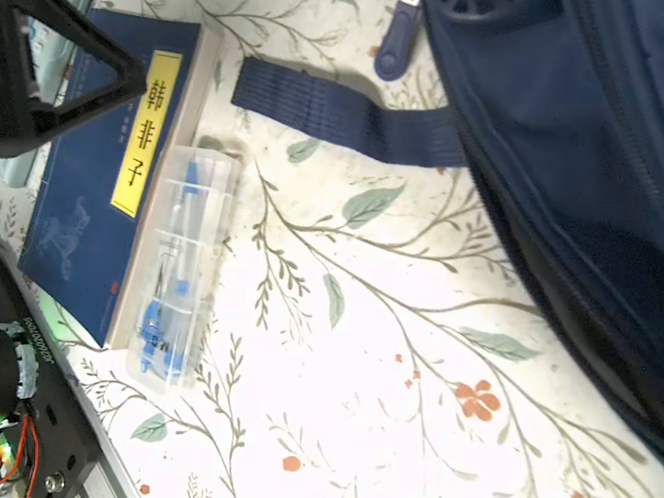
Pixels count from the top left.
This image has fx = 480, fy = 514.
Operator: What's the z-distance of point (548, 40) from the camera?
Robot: 164 millimetres.
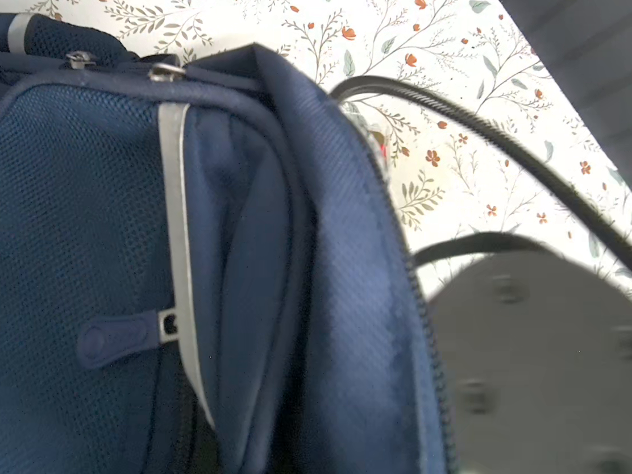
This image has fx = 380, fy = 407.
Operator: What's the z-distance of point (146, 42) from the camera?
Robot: 321 millimetres.
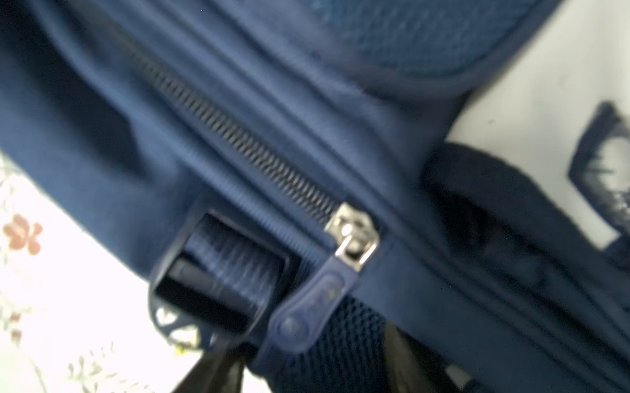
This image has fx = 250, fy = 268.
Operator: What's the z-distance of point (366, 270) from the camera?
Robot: 71 millimetres.
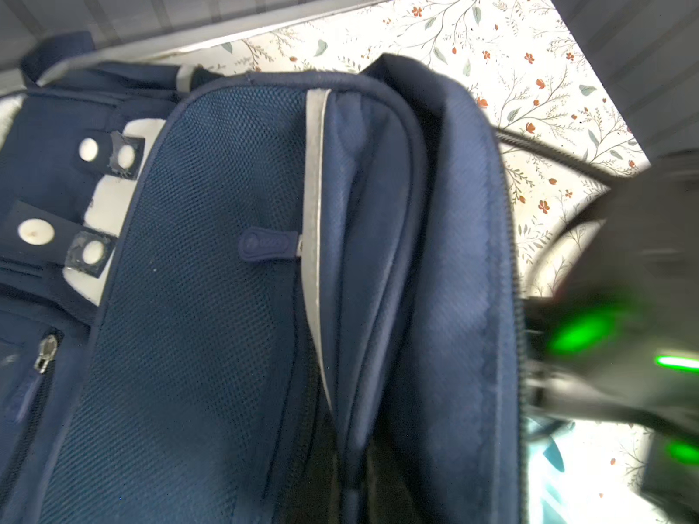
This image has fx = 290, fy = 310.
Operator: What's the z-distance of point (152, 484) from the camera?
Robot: 109 millimetres.
